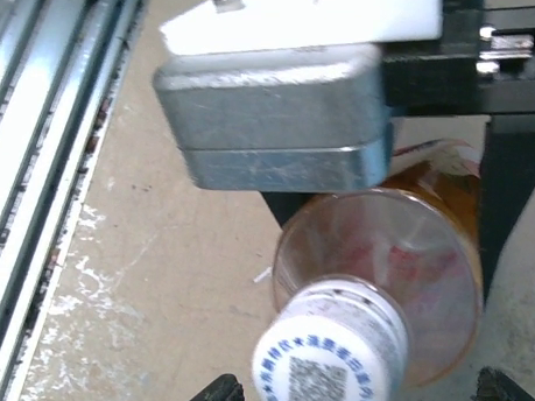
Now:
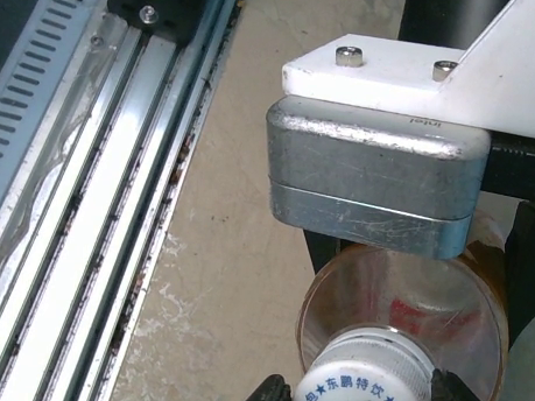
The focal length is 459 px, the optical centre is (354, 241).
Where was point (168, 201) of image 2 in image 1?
[84, 170]
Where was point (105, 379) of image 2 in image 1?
[19, 362]
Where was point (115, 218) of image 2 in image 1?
[22, 189]
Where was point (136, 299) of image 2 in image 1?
[52, 275]
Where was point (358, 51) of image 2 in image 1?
moved
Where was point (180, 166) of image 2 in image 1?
[96, 132]
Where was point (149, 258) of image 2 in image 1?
[65, 231]
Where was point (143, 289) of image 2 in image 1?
[59, 265]
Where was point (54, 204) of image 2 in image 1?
out of view
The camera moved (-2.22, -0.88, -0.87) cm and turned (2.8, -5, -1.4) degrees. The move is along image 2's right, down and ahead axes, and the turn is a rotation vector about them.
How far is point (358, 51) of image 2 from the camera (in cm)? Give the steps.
Match in image 1: it moved, so can't triangulate
Depth by eye ≈ 9.0 cm
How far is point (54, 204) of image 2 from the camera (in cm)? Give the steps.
Match in image 1: out of view, so can't triangulate
Depth by eye ≈ 34.7 cm
